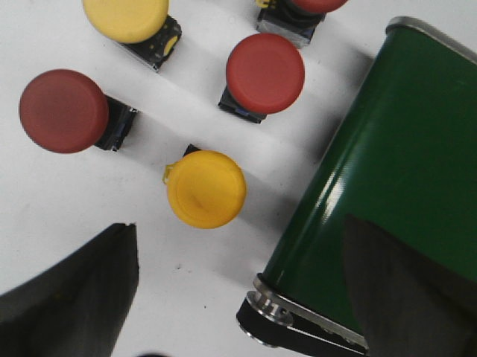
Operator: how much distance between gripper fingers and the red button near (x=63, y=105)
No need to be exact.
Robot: 0.11 meters
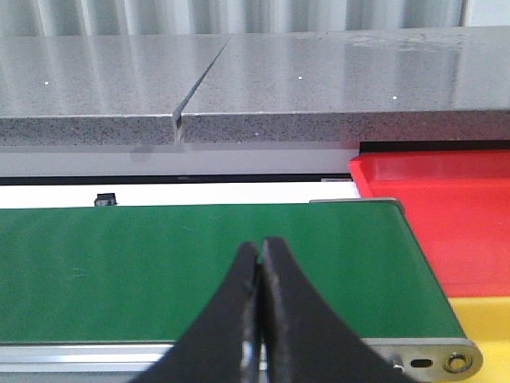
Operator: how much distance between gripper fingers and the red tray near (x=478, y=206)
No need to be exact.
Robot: 0.43 meters
